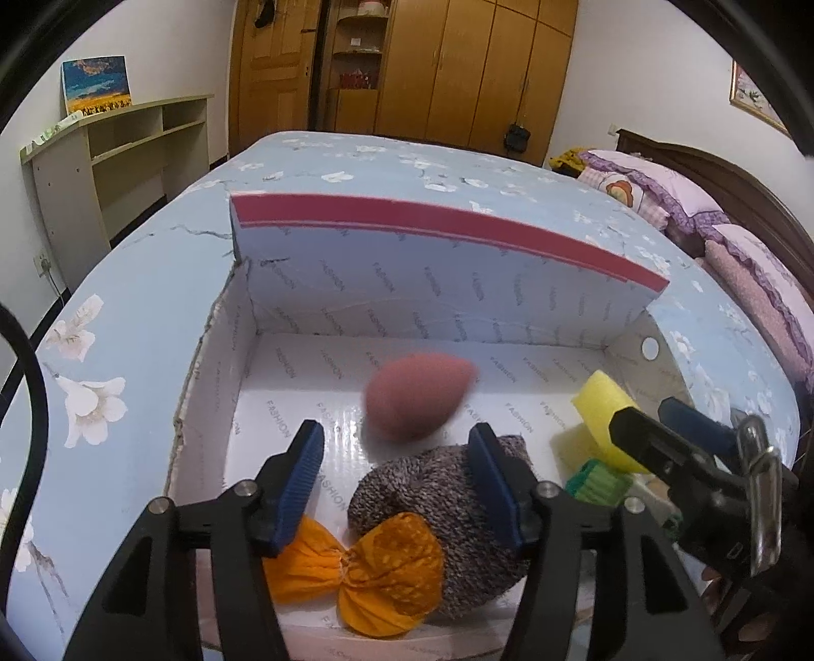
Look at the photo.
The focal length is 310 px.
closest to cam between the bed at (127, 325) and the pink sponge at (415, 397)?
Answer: The pink sponge.
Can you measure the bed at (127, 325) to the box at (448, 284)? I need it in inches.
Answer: Roughly 9.1in.
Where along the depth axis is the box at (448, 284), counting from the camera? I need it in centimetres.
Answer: Roughly 16.7cm.
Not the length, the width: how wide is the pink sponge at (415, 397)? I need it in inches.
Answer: Roughly 1.8in.
